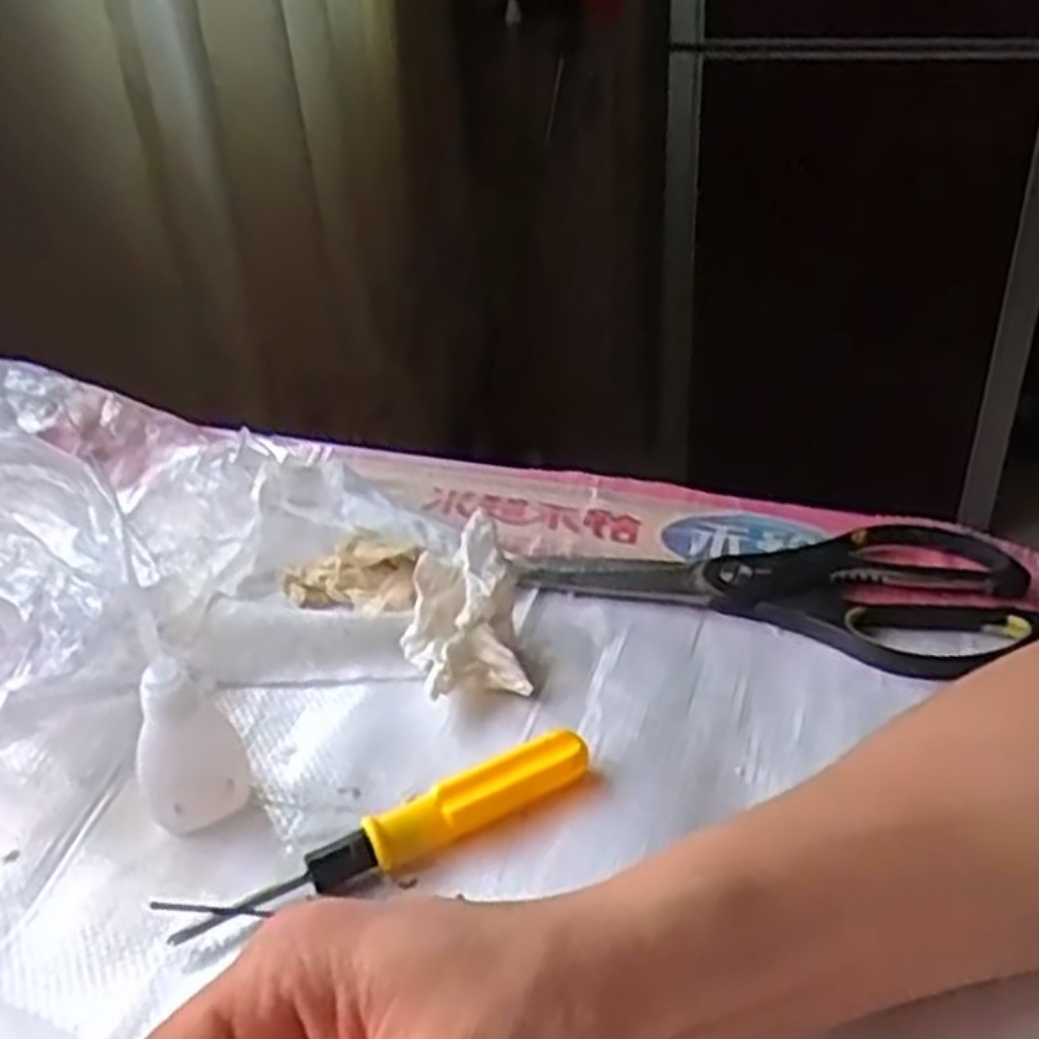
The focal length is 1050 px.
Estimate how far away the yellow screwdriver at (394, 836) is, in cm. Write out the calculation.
Opposite edges: (171, 936), (588, 756)
Actual size parallel to the image plane ≈ 14.9 cm
Size in pixels = √((588 - 171)² + (936 - 756)²) = 454 px
Distance = focal length · actual size / size in pixels = 1050 · 14.9 / 454 = 34.5 cm
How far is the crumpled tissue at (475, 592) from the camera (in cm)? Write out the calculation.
Opposite edges: (480, 508), (513, 694)
Actual size parallel to the image plane ≈ 7.3 cm
Size in pixels = √((513 - 480)² + (694 - 508)²) = 189 px
Distance = focal length · actual size / size in pixels = 1050 · 7.3 / 189 = 40.6 cm
